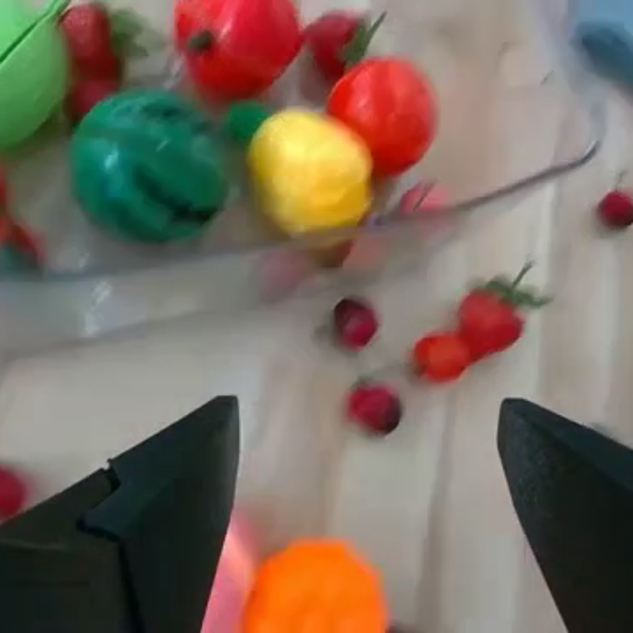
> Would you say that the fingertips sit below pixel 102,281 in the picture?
Yes.
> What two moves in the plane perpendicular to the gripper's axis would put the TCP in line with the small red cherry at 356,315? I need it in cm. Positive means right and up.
[0.6, -2.9]
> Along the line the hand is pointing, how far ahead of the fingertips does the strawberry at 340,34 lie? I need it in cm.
21.8
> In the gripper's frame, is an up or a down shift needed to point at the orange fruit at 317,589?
down
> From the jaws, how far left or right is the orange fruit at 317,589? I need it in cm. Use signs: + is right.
-1.1
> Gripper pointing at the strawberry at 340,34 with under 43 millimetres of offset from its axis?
No.
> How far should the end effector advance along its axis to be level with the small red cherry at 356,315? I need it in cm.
14.3
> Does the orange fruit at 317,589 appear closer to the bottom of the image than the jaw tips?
Yes.
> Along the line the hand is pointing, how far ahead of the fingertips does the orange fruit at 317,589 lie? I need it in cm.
5.3
